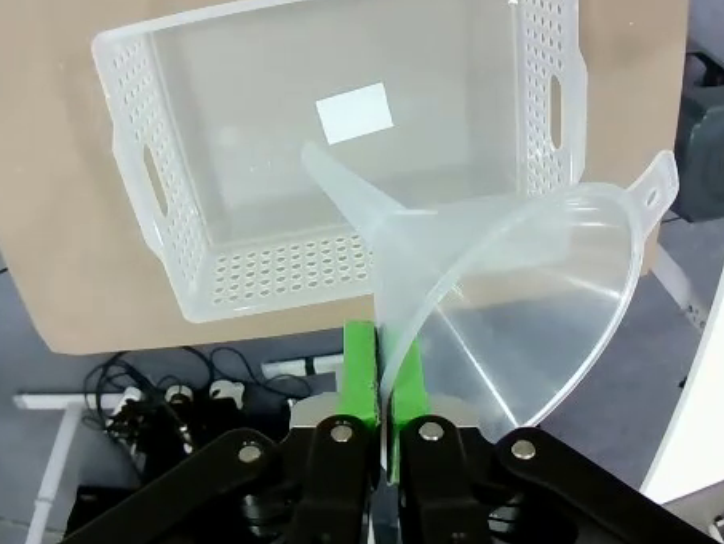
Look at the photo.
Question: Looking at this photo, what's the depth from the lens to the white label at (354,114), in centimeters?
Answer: Estimated at 41.7 cm.

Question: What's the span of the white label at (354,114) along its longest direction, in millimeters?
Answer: I'd guess 49 mm.

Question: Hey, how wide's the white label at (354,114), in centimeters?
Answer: roughly 3.5 cm

